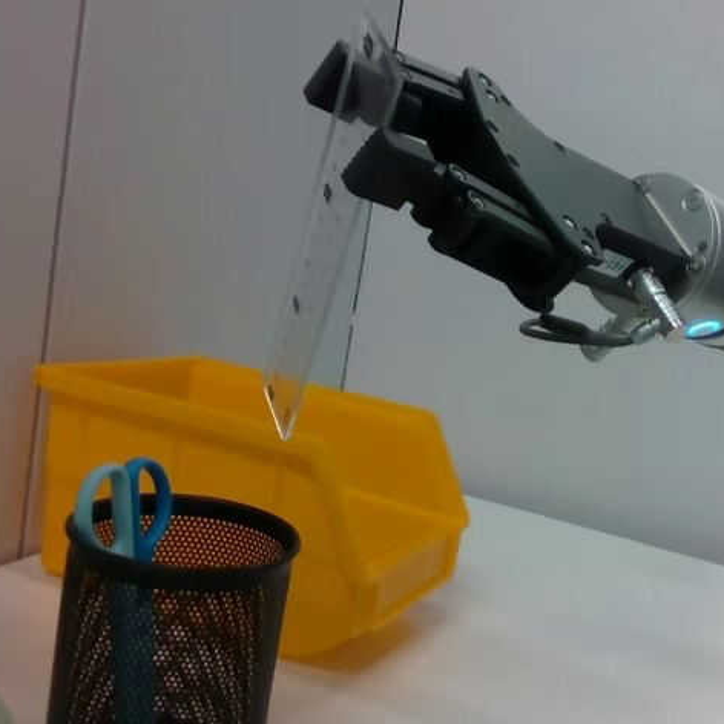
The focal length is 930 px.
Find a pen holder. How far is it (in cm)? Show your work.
Pixel: (171, 646)
Edge pixels: (61, 609), (277, 631)
Apparent size = sqrt((277 - 61)**2 + (631 - 609)**2) = 217 px
True size ~ 7.4 cm
Distance = focal length * true size / apparent size = 930 * 7.4 / 217 = 31.7 cm
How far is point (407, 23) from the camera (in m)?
0.877
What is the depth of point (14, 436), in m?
0.538
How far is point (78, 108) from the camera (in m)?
0.532
